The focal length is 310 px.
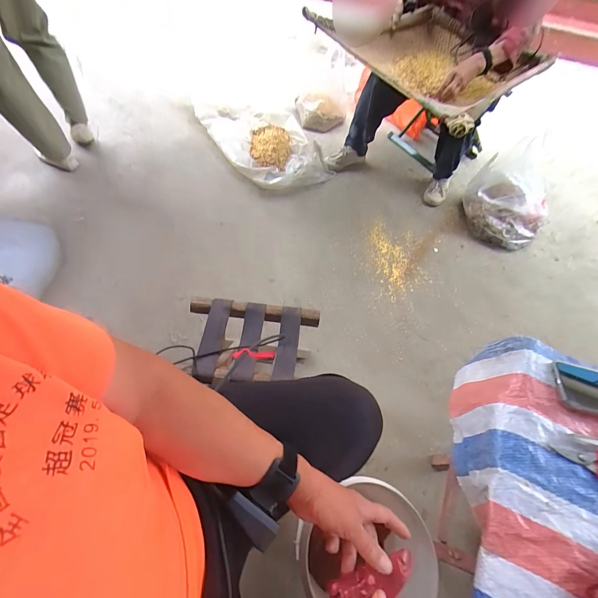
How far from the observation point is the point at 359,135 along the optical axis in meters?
1.45

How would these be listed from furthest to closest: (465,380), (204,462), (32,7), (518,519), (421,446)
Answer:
(32,7)
(421,446)
(465,380)
(518,519)
(204,462)

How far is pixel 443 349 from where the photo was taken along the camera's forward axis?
103.5cm

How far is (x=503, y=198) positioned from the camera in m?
1.25

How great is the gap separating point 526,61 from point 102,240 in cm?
166.5

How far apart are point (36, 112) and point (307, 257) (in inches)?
43.47

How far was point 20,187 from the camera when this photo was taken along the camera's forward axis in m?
1.23

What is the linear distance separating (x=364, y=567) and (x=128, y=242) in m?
1.20

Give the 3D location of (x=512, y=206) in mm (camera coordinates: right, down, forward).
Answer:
(872, -378, 1249)

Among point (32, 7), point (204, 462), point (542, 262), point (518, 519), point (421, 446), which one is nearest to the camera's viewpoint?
point (204, 462)

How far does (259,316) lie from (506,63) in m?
1.23

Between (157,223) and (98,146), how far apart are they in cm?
44.2

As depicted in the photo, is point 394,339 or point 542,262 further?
point 542,262

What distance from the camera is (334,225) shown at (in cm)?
129.2

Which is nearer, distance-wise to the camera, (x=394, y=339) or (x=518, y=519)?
(x=518, y=519)

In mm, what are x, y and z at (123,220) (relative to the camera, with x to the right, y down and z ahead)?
(-695, -312, 1212)

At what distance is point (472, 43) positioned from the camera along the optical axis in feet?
3.95

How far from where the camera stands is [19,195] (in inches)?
47.72

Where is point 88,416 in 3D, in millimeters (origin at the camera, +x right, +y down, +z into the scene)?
(-144, 80, 209)

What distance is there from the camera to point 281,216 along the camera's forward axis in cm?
128.6

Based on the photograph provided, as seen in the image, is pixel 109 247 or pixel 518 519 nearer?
pixel 518 519

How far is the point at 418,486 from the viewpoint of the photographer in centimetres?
82.3

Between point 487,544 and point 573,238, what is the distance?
149.2 centimetres
